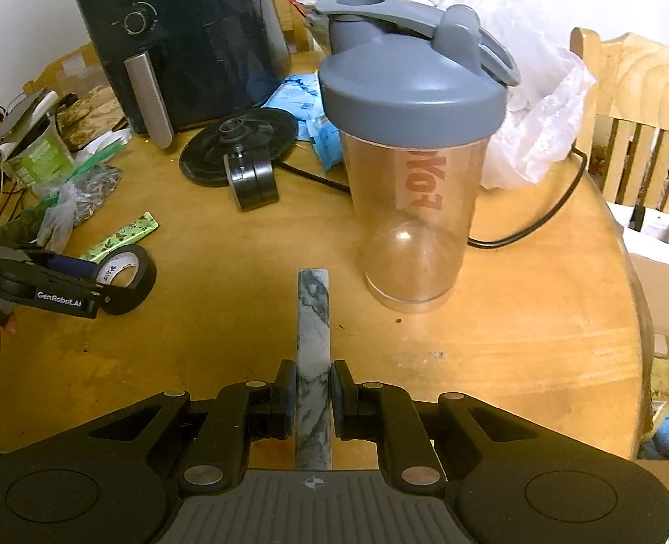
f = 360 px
Query: What is the depth value of the spot at pixel (537, 394)?
Result: about 21.7 centimetres
Query: For this image, determine the depth of the spot at pixel (416, 128).
Result: about 13.6 centimetres
Query: Seen from the camera, which is farther off, the spot at pixel (505, 422) or the spot at pixel (364, 27)?
Result: the spot at pixel (364, 27)
Query: Tell me which of the spot at pixel (457, 216) and the spot at pixel (221, 344) is more distant from the lens.
Result: the spot at pixel (221, 344)
